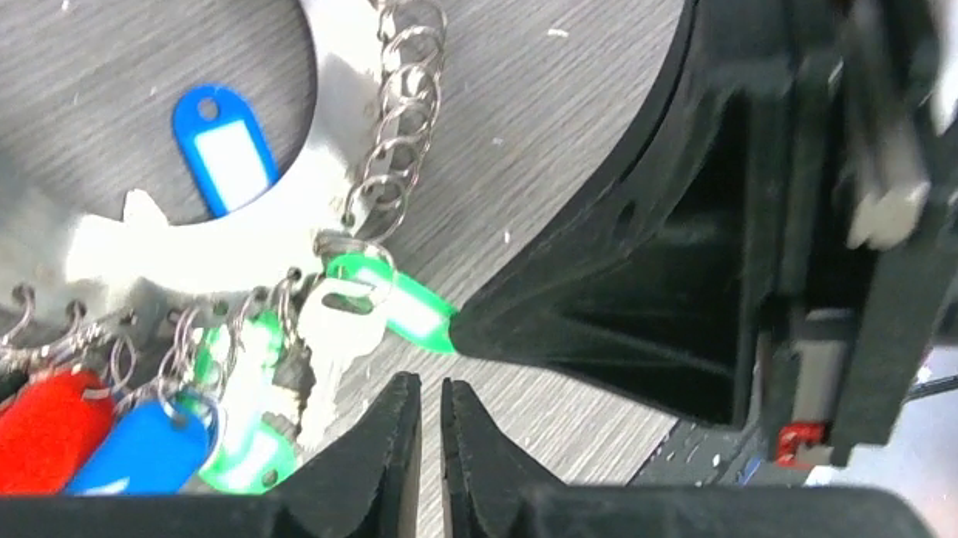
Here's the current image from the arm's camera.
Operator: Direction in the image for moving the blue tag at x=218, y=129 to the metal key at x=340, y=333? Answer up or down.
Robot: down
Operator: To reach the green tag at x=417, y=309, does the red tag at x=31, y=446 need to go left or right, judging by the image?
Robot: right
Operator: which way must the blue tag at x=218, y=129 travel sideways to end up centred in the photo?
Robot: right
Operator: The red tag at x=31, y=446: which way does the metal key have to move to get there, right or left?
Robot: left
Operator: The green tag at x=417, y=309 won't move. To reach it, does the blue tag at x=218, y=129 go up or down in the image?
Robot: down
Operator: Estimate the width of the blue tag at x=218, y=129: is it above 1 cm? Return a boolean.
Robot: True
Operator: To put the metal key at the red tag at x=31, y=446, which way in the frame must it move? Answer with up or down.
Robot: down
